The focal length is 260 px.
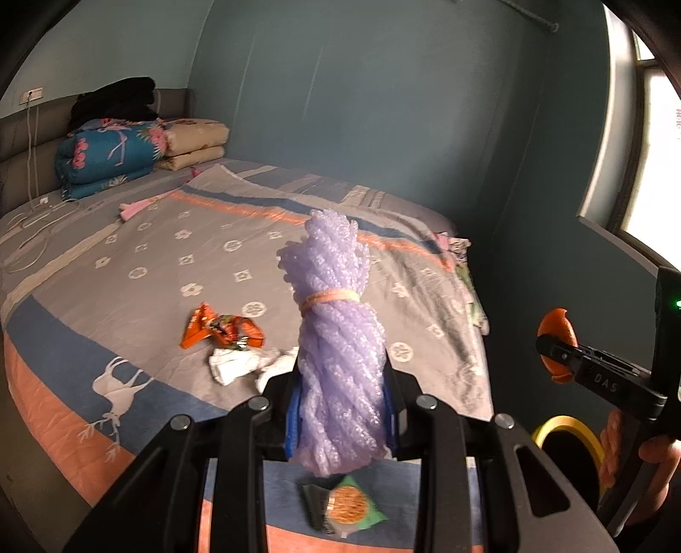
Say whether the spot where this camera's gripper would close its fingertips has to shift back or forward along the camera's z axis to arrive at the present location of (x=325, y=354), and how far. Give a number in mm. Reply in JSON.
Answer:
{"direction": "back", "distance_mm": 30}

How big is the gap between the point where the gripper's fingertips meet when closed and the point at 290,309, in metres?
0.398

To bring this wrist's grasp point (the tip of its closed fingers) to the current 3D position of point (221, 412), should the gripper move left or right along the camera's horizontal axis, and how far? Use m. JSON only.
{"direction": "left", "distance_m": 0.162}

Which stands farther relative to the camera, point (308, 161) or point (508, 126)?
point (308, 161)

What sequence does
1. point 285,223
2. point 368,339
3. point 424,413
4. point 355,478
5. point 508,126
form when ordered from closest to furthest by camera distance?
point 424,413 < point 368,339 < point 355,478 < point 285,223 < point 508,126

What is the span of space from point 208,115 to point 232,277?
6.512 feet

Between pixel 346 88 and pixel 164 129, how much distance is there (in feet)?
3.837

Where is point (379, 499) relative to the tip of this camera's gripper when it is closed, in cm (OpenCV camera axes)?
(4.8, 22.5, 11.3)

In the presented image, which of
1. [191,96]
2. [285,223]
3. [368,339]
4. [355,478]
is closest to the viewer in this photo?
[368,339]

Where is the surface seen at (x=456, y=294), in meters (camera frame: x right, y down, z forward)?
(0.306, 0.013, 0.644)

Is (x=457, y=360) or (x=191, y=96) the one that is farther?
(x=191, y=96)

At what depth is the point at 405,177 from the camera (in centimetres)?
154.5

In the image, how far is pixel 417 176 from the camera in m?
1.518

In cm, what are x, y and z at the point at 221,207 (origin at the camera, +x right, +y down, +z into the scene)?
(-40.6, -27.8, 79.9)

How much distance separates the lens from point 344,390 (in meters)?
0.091

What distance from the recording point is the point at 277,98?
1.466 m

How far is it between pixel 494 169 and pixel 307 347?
1760 millimetres

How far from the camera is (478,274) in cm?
162.3

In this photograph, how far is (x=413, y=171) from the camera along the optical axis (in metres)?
1.511

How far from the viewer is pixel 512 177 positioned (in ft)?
4.286

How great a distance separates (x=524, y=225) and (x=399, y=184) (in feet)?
2.716

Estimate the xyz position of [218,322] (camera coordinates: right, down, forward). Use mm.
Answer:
(-189, 51, 373)

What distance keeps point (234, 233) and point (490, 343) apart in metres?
1.231

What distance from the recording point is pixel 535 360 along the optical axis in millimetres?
740

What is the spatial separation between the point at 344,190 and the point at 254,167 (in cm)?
68.2

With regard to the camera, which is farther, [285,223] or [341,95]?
[341,95]

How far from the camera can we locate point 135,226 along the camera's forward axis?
607mm
